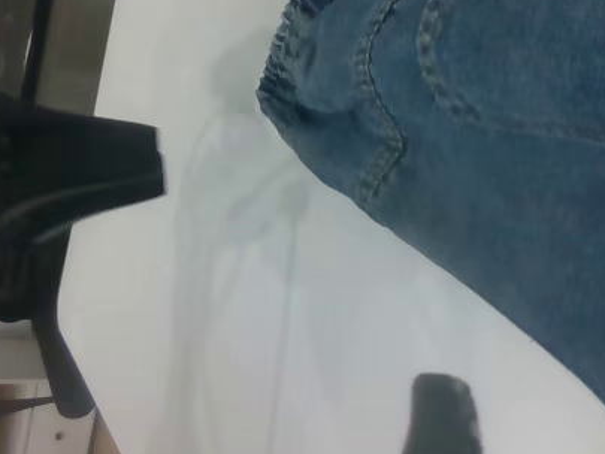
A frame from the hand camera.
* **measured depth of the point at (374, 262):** 41.1 centimetres
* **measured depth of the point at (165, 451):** 61.3 centimetres
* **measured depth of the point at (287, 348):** 47.7 centimetres
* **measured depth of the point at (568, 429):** 30.3 centimetres
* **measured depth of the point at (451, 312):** 36.1 centimetres
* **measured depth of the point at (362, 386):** 41.3 centimetres
